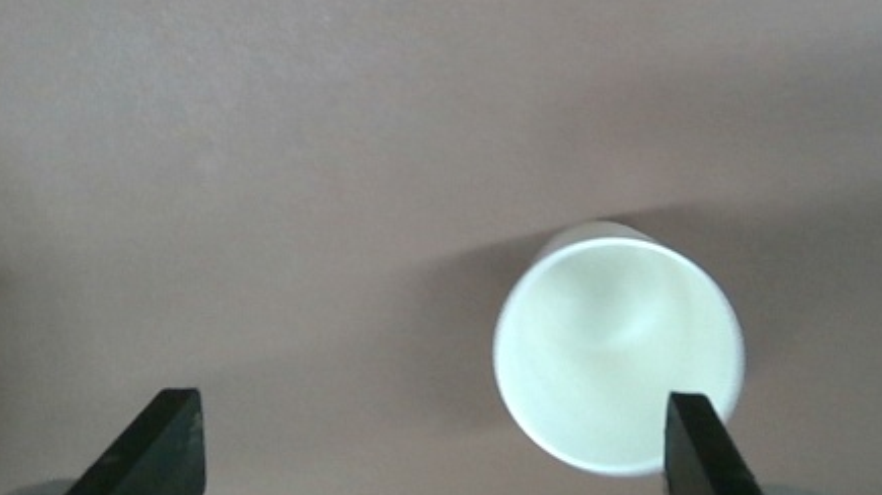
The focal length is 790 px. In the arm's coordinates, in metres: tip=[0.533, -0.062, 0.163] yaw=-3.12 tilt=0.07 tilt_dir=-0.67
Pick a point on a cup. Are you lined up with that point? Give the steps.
Cup: pixel (617, 349)
Spot straight below the gripper: (479, 265)
Offset right in the image ≈ 0.057 m
Offset up in the image ≈ -0.035 m
Image right, in the arm's axes = (cos(yaw), sin(yaw)) = (cos(-3.12), sin(-3.12)) = (-1.000, -0.022)
Image up, in the arm's axes = (-sin(yaw), cos(yaw)) = (0.022, -1.000)
Move = offset right · image right + offset up · image up = 0.057 · (-1.000, -0.022) + (-0.035) · (0.022, -1.000) = (-0.058, 0.034) m
Goal = tip + move = (0.533, -0.062) + (-0.058, 0.034) = (0.475, -0.028) m
Length of the move = √((-0.058)² + 0.034²) = 0.067 m
Lined up (within 0.02 m)? 0.067 ≥ 0.02, so no
